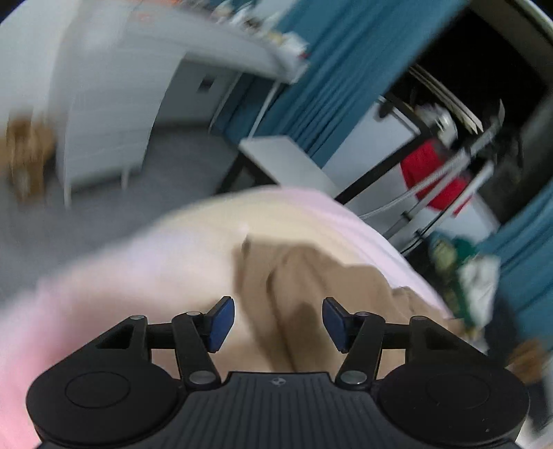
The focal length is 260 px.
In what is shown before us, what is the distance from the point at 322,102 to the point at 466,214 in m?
1.092

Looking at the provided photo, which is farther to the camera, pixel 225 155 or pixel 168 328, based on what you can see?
pixel 225 155

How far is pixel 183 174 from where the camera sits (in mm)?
1240

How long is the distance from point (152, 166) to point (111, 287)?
1.184 m

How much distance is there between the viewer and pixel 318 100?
1377mm

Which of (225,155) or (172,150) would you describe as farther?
(225,155)

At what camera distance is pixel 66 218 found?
2.356ft

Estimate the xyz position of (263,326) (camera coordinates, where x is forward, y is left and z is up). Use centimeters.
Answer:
(18.3, 1.1, -6.5)

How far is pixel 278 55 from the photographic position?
1014 millimetres

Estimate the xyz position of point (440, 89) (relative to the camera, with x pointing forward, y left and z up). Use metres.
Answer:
(1.354, -1.191, 1.096)

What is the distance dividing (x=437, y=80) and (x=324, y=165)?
109.6cm

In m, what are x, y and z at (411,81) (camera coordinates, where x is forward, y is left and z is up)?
(1.534, -1.050, 1.245)

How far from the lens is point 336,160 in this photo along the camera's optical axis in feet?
5.055

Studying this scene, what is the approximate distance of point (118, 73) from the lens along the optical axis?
507 millimetres

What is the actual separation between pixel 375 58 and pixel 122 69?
131.0 cm

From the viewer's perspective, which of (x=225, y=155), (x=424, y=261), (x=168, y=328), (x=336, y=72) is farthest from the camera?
(x=225, y=155)

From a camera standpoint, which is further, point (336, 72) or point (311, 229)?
point (336, 72)

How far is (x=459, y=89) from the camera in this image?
1201 mm

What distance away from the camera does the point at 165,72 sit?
0.641m

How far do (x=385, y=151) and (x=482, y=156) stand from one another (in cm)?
73.9

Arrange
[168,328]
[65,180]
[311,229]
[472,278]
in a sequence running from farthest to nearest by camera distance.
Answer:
[472,278] > [65,180] > [311,229] > [168,328]

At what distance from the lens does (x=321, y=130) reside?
1449 millimetres

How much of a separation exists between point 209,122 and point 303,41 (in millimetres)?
885
